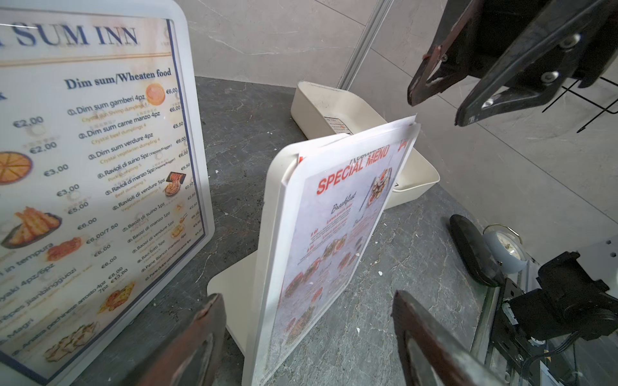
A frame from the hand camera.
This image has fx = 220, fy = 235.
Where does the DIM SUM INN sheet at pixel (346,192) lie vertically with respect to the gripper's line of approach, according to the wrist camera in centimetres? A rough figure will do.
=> Go 2 centimetres up.
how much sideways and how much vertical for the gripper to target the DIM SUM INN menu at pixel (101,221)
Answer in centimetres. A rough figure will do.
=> I'd say 14 centimetres to the left and 0 centimetres up.
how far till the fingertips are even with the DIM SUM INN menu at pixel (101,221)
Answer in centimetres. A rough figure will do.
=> Approximately 5 centimetres.
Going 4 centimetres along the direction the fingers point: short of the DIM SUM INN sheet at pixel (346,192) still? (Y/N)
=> Y
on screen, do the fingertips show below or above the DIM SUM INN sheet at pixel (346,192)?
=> In the picture, the fingertips are below the DIM SUM INN sheet at pixel (346,192).
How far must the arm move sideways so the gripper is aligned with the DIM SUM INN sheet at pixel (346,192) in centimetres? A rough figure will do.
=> Maybe 2 centimetres to the right.
